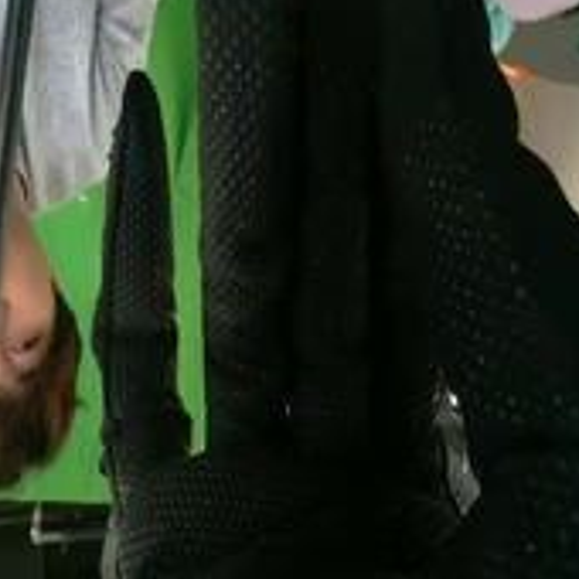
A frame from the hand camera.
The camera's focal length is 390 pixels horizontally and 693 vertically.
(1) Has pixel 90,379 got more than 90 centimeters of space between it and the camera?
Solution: yes
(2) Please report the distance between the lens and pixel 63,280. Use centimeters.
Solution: 118.2 centimeters
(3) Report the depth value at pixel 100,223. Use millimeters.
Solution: 1193 millimeters
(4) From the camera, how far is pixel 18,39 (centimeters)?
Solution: 32.2 centimeters
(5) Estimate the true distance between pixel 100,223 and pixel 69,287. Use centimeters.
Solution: 15.7 centimeters
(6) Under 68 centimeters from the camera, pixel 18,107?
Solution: yes
